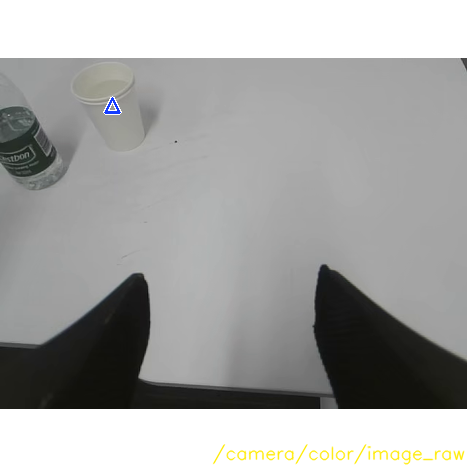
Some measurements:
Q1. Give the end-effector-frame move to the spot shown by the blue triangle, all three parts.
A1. 128 mm left / 23 mm up / 324 mm forward

